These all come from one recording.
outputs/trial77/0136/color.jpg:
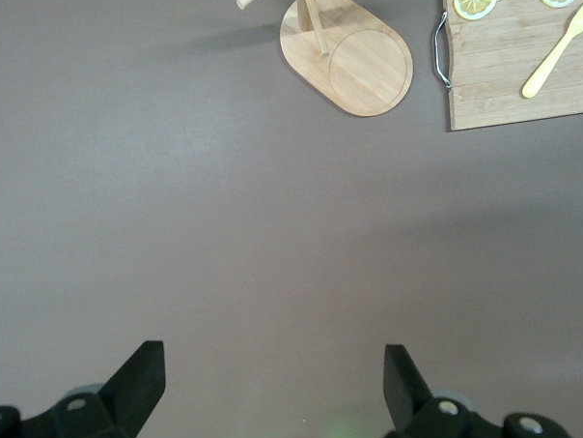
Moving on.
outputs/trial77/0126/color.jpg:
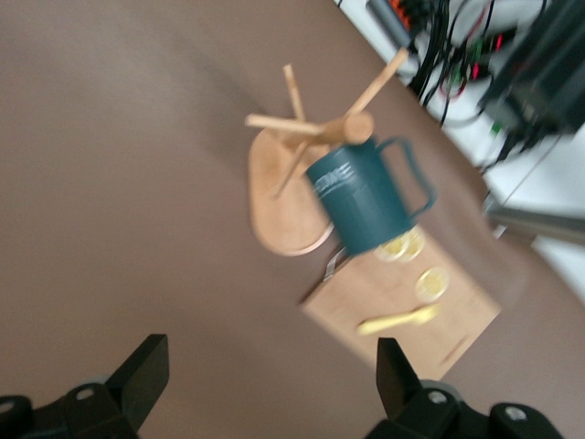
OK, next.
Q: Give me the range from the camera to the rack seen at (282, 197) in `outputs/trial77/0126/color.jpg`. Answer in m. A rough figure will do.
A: 0.57 meters
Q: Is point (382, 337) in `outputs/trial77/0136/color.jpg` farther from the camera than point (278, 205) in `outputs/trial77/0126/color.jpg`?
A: yes
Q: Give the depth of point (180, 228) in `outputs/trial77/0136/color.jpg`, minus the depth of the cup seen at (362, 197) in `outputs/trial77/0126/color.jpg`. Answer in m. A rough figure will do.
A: 0.33 meters
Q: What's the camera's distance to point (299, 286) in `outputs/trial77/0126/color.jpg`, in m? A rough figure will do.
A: 0.61 meters
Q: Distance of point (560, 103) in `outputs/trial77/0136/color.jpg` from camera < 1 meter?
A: yes
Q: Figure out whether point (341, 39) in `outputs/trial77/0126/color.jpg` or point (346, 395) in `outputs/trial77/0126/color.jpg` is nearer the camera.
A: point (341, 39) in `outputs/trial77/0126/color.jpg`
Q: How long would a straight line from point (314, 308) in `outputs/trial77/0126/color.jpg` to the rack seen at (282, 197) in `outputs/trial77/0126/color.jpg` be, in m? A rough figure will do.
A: 0.20 meters
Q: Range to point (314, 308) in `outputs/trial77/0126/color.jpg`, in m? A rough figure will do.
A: 0.61 meters
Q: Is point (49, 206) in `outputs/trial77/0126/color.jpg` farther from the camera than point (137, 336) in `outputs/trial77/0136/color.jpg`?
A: no
